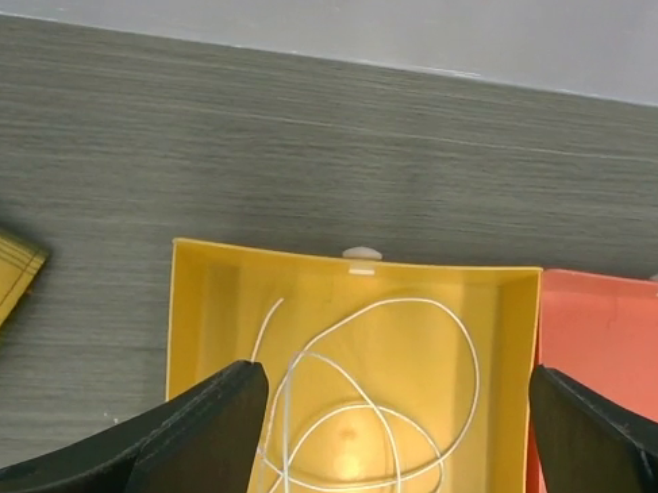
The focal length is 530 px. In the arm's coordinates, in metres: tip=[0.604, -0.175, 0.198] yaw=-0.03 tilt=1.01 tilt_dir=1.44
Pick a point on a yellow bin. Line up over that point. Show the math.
Yellow bin: at (381, 395)
Going straight down, the gripper lands at: (352, 375)
Error right in the image ≈ 0.017 m
Error up in the image ≈ -0.011 m
Image right, in the arm's axes = (cos(yaw), sin(yaw)) = (cos(-0.03), sin(-0.03)) = (1.000, -0.030)
Image up, in the arm's axes = (-sin(yaw), cos(yaw)) = (0.030, 1.000)
Move = error right · image right + error up · image up = 0.017 · (1.000, -0.030) + (-0.011) · (0.030, 1.000) = (0.017, -0.012) m
Target = tip + move = (0.604, -0.175) + (0.017, -0.012) = (0.621, -0.187) m
Length of the move = √(0.017² + (-0.012)²) = 0.021 m
Lined up before moving (within 0.02 m)? 0.021 ≥ 0.02, so no
